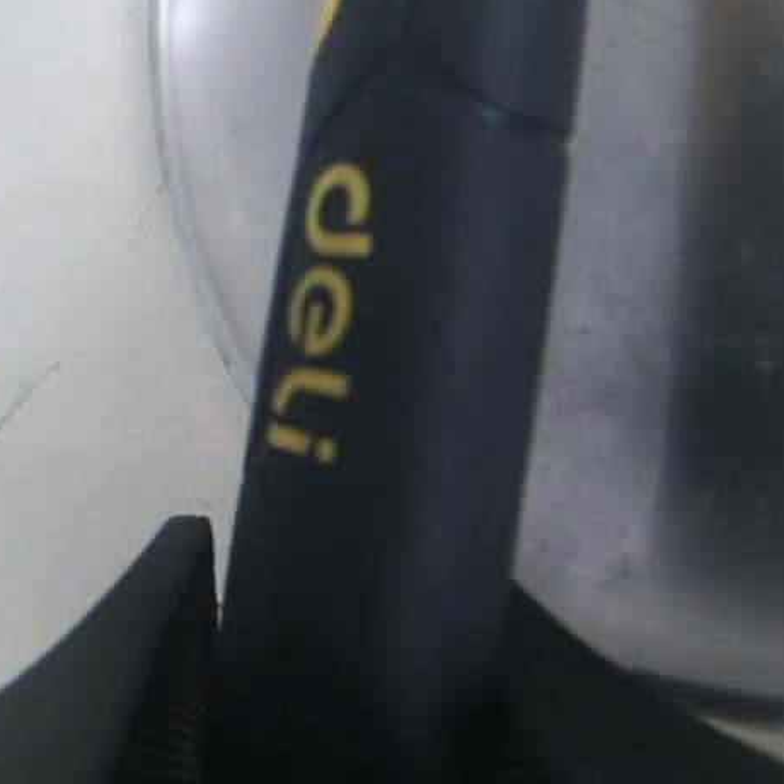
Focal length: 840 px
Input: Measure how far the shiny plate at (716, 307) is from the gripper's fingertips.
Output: 6.6 cm
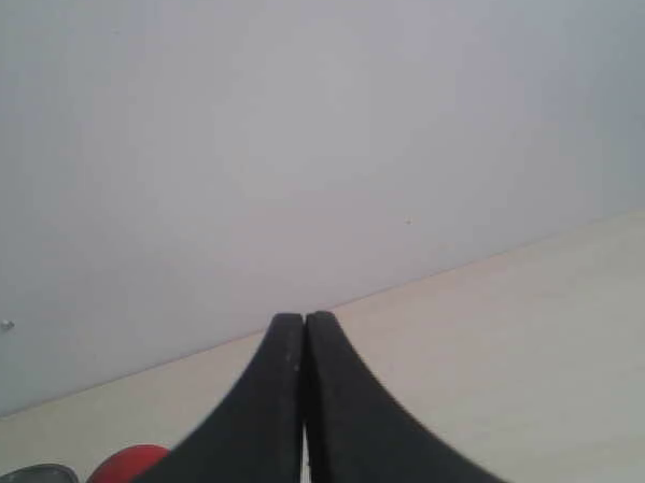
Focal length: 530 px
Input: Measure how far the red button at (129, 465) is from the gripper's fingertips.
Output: 35.8 cm
